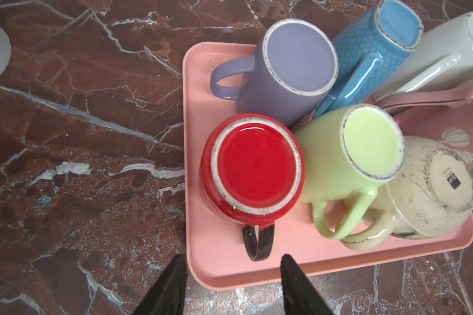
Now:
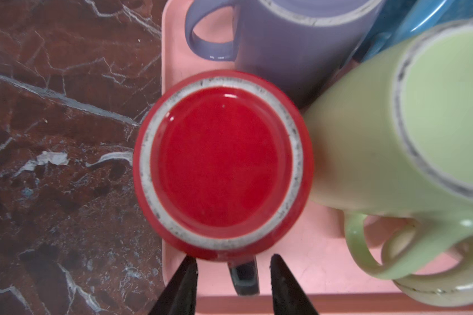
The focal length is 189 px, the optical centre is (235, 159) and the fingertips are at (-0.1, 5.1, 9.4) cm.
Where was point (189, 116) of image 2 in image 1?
[236, 138]
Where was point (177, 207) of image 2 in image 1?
[235, 191]
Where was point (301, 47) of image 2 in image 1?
[289, 103]
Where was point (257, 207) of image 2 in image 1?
[279, 190]
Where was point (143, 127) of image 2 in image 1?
[211, 143]
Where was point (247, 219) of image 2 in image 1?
[274, 197]
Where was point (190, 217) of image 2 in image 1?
[242, 196]
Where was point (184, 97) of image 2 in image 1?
[235, 127]
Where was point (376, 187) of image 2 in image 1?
[332, 178]
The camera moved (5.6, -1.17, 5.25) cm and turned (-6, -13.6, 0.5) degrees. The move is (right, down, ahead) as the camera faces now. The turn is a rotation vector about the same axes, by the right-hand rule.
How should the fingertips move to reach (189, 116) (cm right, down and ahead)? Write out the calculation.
Match in image 1: (236, 138)
Lens distortion: small
Without the rotation = (236, 138) rotated by (6, 13.6, -0.5) degrees = (282, 116)
Parallax in x = 282 - 189 = 93 px
Pixels from centre = 282 - 235 = 47 px
Depth = (focal length * move right - pixels from centre * move ahead) / parallax = (189 * 5.6 - 47 * 5.25) / 93 = (1058.4 - 246.75) / 93 = 811.65 / 93 = 8.7 cm
Right of the camera: about -2.1 cm
Down from the camera: about -1.8 cm
Offset = (right, down, depth) - fingertips = (-2.1, -1.8, 8.7) - (-0.1, 5.1, 9.4) = (-2.0, -6.9, -0.7) cm
Between the fingers? no
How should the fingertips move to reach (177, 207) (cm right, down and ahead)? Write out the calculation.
Match in image 1: (235, 191)
Lens distortion: small
Without the rotation = (235, 191) rotated by (6, 13.6, -0.5) degrees = (281, 171)
Parallax in x = 281 - 177 = 104 px
Pixels from centre = 281 - 235 = 46 px
Depth = (focal length * move right - pixels from centre * move ahead) / parallax = (189 * 5.6 - 46 * 5.25) / 104 = (1058.4 - 241.5) / 104 = 816.9 / 104 = 7.9 cm
Right of the camera = (x - centre x) * depth / focal length = (177 - 235) * 7.9 / 189 = -2.4 cm
Down from the camera = (y - centre y) * depth / focal length = (207 - 159) * 7.9 / 189 = 2.0 cm
Offset = (right, down, depth) - fingertips = (-2.4, 2.0, 7.9) - (-0.1, 5.1, 9.4) = (-2.3, -3.1, -1.5) cm
Between the fingers? no
